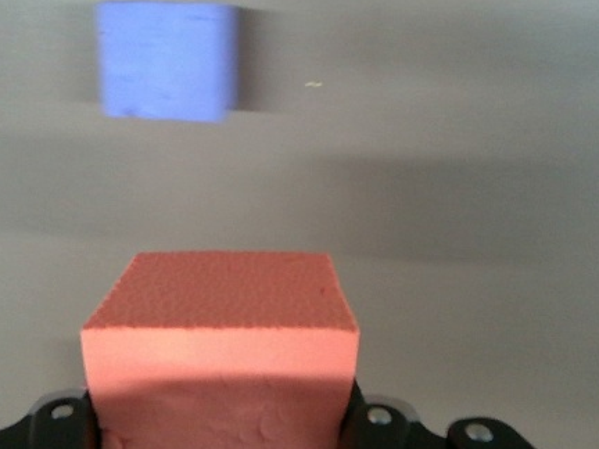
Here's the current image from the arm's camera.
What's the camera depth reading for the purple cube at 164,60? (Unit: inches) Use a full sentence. Looking through the camera, the purple cube at 164,60 is about 10.5 inches away.
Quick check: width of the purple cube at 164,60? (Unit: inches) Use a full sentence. To fit around the purple cube at 164,60, the fingers should spread 2.3 inches.
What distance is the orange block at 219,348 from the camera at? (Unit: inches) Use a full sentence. From the lens, the orange block at 219,348 is about 4.6 inches away.
